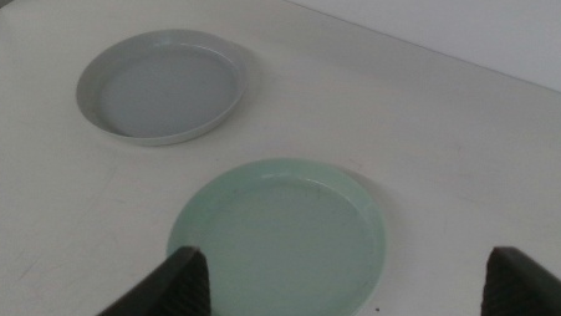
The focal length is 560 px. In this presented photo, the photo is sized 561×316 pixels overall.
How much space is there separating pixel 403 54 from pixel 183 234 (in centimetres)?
34.7

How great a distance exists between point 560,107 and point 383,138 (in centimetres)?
20.2

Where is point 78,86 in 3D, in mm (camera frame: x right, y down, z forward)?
(-223, -80, 635)

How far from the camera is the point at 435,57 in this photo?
0.664 meters

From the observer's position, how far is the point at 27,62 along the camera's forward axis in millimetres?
702

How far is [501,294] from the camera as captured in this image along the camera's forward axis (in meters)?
0.106

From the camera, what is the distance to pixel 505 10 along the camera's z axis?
0.592 metres

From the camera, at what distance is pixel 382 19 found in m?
0.696

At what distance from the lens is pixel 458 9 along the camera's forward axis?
2.048 ft

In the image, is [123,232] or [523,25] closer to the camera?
[123,232]

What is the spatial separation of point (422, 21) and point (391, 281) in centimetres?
34.0

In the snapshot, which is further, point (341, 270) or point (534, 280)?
point (341, 270)

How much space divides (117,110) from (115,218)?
0.481 ft

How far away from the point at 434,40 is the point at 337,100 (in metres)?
0.156

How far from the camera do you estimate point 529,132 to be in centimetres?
57.6

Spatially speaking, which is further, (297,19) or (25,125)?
(297,19)

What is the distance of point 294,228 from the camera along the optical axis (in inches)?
20.10

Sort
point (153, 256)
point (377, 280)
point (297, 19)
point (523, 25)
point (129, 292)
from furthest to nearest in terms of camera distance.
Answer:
1. point (297, 19)
2. point (523, 25)
3. point (153, 256)
4. point (377, 280)
5. point (129, 292)

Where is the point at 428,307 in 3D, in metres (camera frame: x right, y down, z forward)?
(0.119, 0.121, 0.453)

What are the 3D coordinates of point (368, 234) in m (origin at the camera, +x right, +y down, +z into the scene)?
(0.079, 0.068, 0.500)

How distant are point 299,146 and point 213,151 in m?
0.088

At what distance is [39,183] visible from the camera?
1.870 feet

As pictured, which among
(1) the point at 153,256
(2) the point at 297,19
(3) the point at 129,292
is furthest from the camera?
(2) the point at 297,19
